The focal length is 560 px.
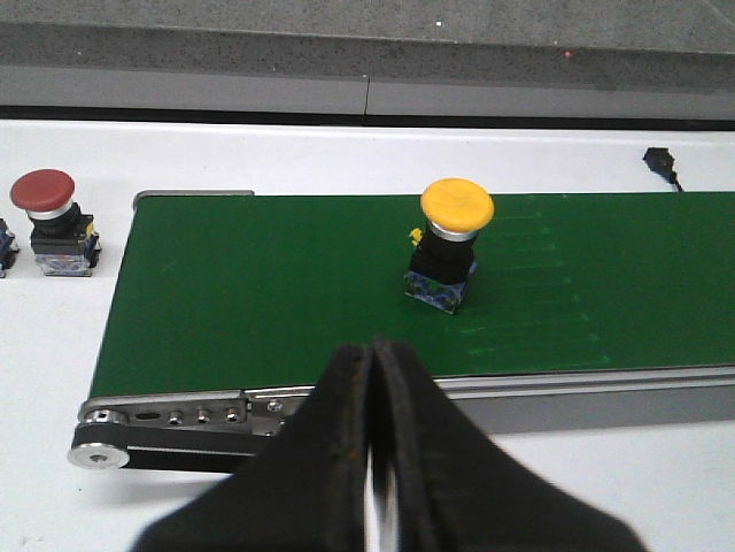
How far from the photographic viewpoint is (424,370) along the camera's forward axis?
0.099 metres

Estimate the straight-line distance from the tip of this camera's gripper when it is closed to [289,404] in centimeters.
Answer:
19.4

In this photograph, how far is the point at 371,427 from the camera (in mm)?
106

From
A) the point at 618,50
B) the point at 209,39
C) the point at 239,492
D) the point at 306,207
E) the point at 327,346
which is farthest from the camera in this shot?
the point at 618,50

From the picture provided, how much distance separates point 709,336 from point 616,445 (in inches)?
3.52

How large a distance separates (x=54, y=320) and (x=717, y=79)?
2.064 ft

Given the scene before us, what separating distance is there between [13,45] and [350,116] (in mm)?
300

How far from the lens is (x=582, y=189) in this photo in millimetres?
538

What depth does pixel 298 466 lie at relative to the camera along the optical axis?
0.068 m

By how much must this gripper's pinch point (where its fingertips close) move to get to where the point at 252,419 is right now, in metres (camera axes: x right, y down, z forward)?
(-0.061, 0.055, 0.184)

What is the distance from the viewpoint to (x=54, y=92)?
525 mm

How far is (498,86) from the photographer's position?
55.9cm

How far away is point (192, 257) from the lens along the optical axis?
13.93 inches

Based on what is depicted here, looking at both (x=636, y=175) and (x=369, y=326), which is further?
(x=636, y=175)

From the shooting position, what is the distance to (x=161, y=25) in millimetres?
484

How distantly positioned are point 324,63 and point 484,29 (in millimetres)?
153

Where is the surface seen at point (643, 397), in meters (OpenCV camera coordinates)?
(0.188, 0.099, 0.391)

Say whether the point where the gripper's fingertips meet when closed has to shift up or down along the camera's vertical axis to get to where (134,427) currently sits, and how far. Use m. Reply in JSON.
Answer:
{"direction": "down", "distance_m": 0.051}

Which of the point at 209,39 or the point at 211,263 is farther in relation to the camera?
the point at 209,39

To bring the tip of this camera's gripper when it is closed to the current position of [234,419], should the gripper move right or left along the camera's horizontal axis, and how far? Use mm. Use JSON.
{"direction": "left", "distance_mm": 68}

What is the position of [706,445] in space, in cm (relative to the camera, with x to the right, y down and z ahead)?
(21.9, 12.5, 37.1)

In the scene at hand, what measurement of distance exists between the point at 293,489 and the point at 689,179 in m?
0.599

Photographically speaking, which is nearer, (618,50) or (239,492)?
(239,492)

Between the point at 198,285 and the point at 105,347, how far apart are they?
6.0 centimetres

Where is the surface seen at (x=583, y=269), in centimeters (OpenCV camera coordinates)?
(14.2, 1.1, 37.4)

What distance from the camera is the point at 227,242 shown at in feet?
1.198

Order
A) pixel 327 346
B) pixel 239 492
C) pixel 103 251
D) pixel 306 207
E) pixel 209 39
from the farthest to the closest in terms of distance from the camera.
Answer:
1. pixel 209 39
2. pixel 103 251
3. pixel 306 207
4. pixel 327 346
5. pixel 239 492
